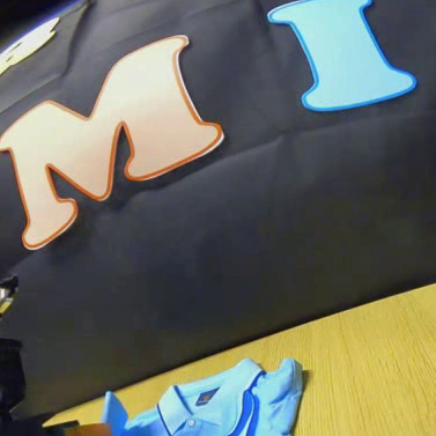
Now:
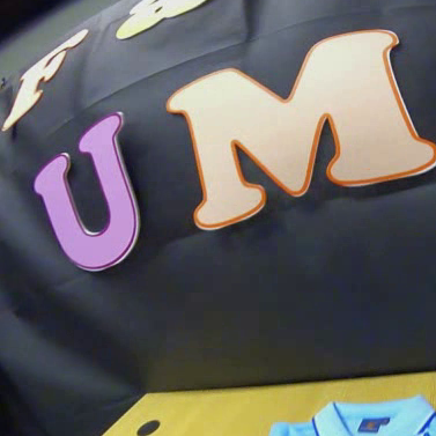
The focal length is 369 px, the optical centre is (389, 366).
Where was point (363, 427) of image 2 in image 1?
[200, 400]
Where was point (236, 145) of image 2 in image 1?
[49, 167]
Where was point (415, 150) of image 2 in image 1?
[200, 134]
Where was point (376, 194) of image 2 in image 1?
[171, 182]
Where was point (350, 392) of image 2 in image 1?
[193, 372]
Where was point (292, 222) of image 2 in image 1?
[103, 225]
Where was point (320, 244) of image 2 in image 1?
[131, 238]
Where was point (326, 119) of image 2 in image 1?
[121, 126]
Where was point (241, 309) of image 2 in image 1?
[82, 316]
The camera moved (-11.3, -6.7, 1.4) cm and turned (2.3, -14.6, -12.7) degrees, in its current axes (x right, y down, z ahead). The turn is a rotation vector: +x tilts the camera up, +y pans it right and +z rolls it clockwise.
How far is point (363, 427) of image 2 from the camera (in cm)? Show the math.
Match in image 1: (200, 400)
Lens distortion: too large to triangulate
Depth by eye ≈ 50.9 cm
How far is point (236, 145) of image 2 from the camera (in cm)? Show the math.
Match in image 1: (49, 167)
Lens distortion: too large to triangulate
Depth by eye ≈ 39.4 cm
